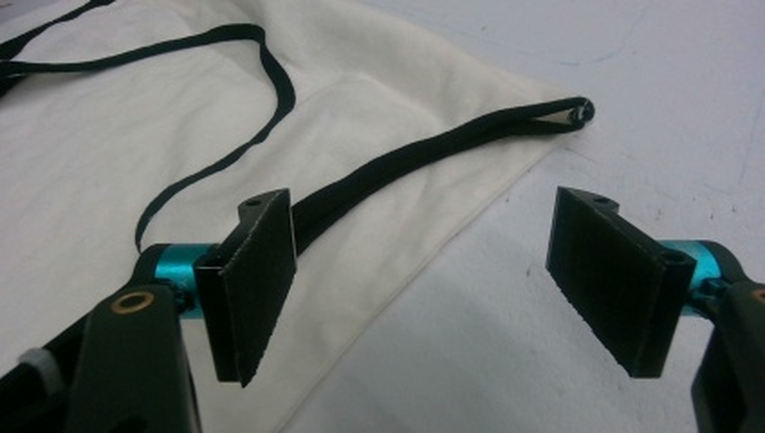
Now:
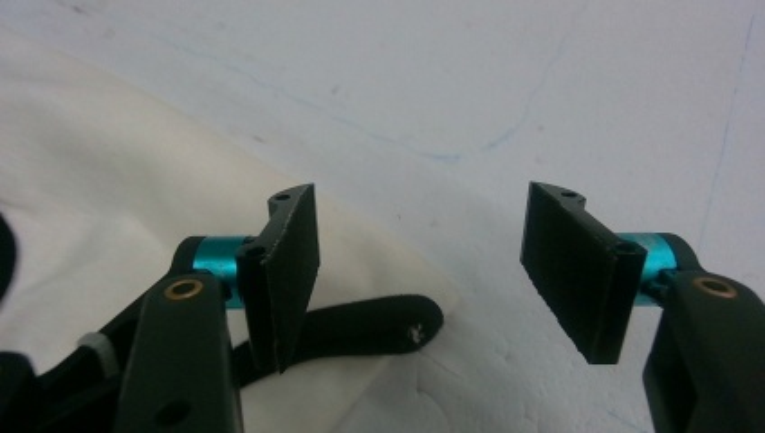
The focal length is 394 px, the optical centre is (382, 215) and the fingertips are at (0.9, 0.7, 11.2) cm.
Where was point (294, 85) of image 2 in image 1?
[455, 23]
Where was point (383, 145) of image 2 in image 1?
[523, 55]
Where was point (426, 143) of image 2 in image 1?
[553, 56]
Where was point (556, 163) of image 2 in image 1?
[644, 80]
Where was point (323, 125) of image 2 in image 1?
[479, 44]
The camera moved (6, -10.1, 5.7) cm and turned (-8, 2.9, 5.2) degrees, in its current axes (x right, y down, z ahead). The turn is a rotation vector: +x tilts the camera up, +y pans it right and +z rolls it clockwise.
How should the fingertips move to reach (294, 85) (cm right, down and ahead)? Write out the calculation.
In image 1: (455, 23)
Lens distortion: small
With the camera's turn undone = (455, 23) rotated by (8, -2.9, -5.2) degrees = (418, -54)
Parallax in y = -54 - 85 = -139 px
Pixels from centre = -54 - 215 = -269 px
Depth = (focal length × move down - pixels from centre × move ahead) / parallax = (394 × (-10.1) - (-269) × 5.7) / (-139) = (-3979.4 - (-1533.3)) / (-139) = -2446.1 / (-139) = 17.6 cm
Right of the camera = (x - centre x) × depth / focal length = (294 - 382) × 17.6 / 394 = -3.9 cm
Down from the camera = (y - centre y) × depth / focal length = (85 - 215) × 17.6 / 394 = -5.8 cm
Offset = (right, down, depth) - fingertips = (-3.9, -5.8, 17.6) - (0.9, 0.7, 11.2) = (-4.8, -6.5, 6.4) cm
Between the fingers? no
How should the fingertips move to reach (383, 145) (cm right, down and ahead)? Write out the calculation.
In image 1: (523, 55)
Lens distortion: small
With the camera's turn undone = (523, 55) rotated by (8, -2.9, -5.2) degrees = (492, -22)
Parallax in y = -22 - 145 = -167 px
Pixels from centre = -22 - 215 = -237 px
Depth = (focal length × move down - pixels from centre × move ahead) / parallax = (394 × (-10.1) - (-237) × 5.7) / (-167) = (-3979.4 - (-1350.9)) / (-167) = -2628.5 / (-167) = 15.7 cm
Right of the camera = (x - centre x) × depth / focal length = (383 - 382) × 15.7 / 394 = 0.0 cm
Down from the camera = (y - centre y) × depth / focal length = (145 - 215) × 15.7 / 394 = -2.8 cm
Offset = (right, down, depth) - fingertips = (0.0, -2.8, 15.7) - (0.9, 0.7, 11.2) = (-0.9, -3.5, 4.5) cm
Between the fingers? no
